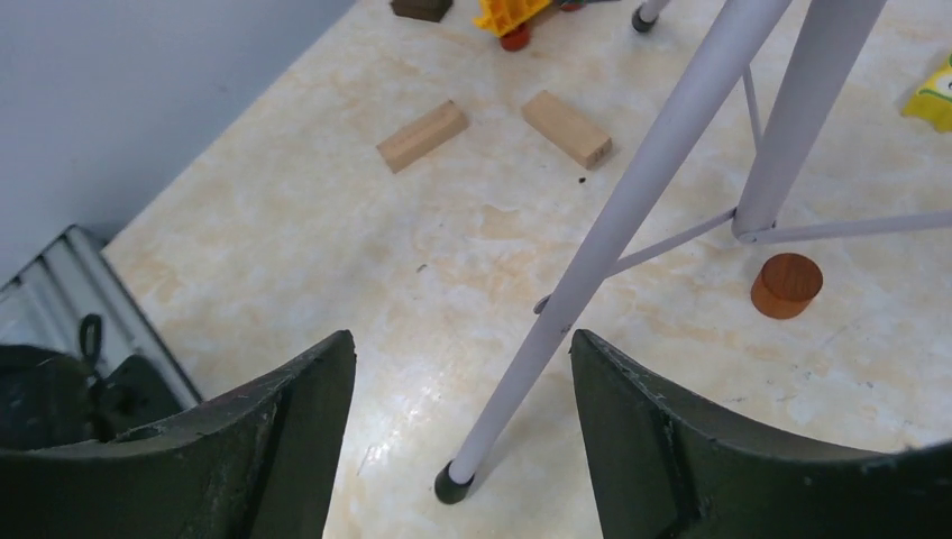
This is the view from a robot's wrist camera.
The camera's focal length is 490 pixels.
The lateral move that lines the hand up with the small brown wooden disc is 6.7 inches to the right.
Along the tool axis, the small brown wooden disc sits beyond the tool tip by 3.2 inches.
